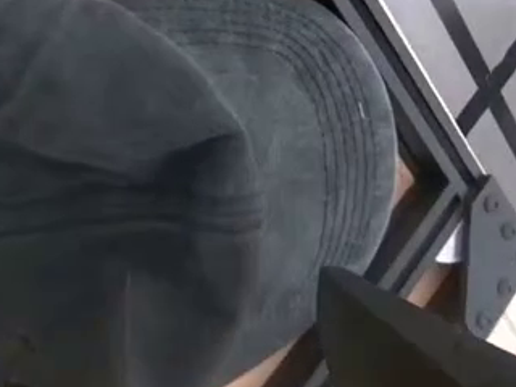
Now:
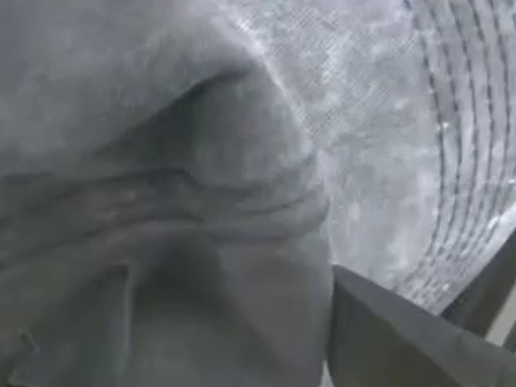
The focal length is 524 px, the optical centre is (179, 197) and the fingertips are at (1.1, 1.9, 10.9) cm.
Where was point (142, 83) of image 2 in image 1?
[185, 128]
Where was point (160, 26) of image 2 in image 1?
[200, 102]
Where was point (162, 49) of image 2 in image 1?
[199, 114]
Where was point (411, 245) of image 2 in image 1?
[300, 269]
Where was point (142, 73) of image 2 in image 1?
[187, 124]
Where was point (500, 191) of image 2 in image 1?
[354, 247]
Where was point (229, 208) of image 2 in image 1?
[205, 212]
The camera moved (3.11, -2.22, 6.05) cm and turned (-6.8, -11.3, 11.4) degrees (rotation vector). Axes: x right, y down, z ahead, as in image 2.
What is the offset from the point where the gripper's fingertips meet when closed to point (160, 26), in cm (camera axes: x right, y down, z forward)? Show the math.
Match in image 1: (200, 102)
Lens distortion: small
Corrected for the turn = (200, 102) rotated by (6.8, 11.3, -11.4) degrees = (280, 20)
Parallax in x = 280 − 160 = 120 px
Pixels from centre = 280 − 179 = 101 px
Depth = (focal length × move right − pixels from centre × move ahead) / parallax = (524 × 3.11 − 101 × 6.05) / 120 = (1629.64 − 611.05) / 120 = 1018.59 / 120 = 8.5 cm
Right of the camera = (x − centre x) × depth / focal length = (160 − 179) × 8.5 / 524 = -0.3 cm
Down from the camera = (y − centre y) × depth / focal length = (26 − 197) × 8.5 / 524 = -2.8 cm
From the fingertips = (right, down, depth) − fingertips = (-0.3, -2.8, 8.5) − (1.1, 1.9, 10.9) = (-1.4, -4.7, -2.4) cm
Is that point where the fingertips would close? no
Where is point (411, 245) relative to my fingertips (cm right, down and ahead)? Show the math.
Match in image 1: (300, 269)
Lens distortion: small
Corrected for the turn = (300, 269) rotated by (6.8, 11.3, -11.4) degrees = (420, 172)
Parallax in y = 172 − 245 = -73 px
Pixels from centre = 172 − 197 = -25 px
Depth = (focal length × move down − pixels from centre × move ahead) / parallax = (524 × (-2.22) − (-25) × 6.05) / (-73) = (-1163.28 − (-151.25)) / (-73) = -1012.03 / (-73) = 13.9 cm
Right of the camera = (x − centre x) × depth / focal length = (411 − 179) × 13.9 / 524 = 6.2 cm
Down from the camera = (y − centre y) × depth / focal length = (245 − 197) × 13.9 / 524 = 1.3 cm
From the fingertips = (right, down, depth) − fingertips = (6.2, 1.3, 13.9) − (1.1, 1.9, 10.9) = (5.1, -0.6, 3.0) cm
Is that point where the fingertips would close? no
